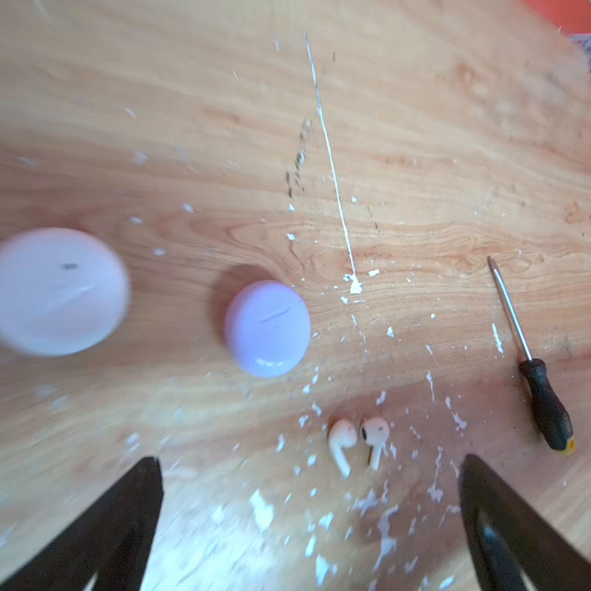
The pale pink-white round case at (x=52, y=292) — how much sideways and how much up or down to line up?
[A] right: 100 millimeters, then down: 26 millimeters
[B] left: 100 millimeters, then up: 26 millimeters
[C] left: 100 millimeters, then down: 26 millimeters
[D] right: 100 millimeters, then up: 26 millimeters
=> [B]
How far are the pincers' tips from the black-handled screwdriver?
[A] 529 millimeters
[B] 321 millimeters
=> [B]
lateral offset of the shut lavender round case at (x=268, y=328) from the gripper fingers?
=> Left: 19 millimeters
